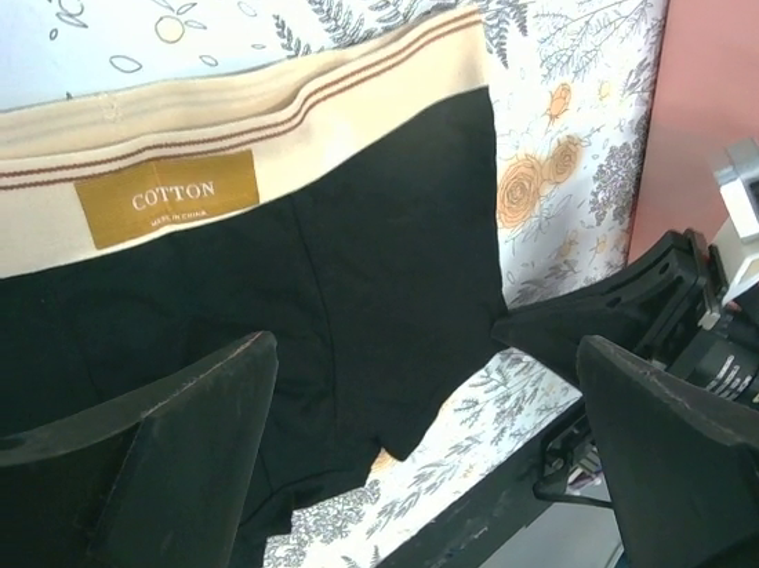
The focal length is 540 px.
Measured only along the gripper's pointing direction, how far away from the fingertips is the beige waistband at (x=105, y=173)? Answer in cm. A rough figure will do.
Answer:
5cm
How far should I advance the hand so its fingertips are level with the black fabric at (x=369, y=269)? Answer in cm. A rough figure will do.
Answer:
8cm
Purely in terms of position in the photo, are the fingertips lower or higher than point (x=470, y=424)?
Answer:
higher
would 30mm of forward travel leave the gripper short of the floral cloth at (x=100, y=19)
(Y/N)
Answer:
Y
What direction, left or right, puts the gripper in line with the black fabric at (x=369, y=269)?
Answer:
left
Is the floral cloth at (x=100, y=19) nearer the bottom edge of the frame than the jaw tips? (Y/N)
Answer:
N
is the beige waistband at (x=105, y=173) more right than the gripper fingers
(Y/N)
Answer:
N
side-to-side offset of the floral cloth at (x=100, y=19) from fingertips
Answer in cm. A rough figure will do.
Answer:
left by 10cm
